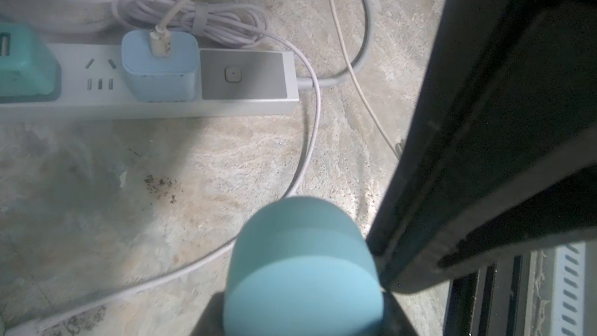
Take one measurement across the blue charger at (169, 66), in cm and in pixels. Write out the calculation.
True size: about 4.5 cm
Edge pixels: (121, 65), (200, 68)
Apparent size = sqrt((200 - 121)^2 + (68 - 65)^2) = 79 px
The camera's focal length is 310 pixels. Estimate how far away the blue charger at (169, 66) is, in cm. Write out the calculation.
Distance = focal length * true size / apparent size = 310 * 4.5 / 79 = 17.7 cm
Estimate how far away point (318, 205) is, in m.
0.087
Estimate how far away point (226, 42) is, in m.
0.270
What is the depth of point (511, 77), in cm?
6.8
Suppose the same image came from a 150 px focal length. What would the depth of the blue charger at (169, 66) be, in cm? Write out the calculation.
Distance = focal length * true size / apparent size = 150 * 4.5 / 79 = 8.5 cm
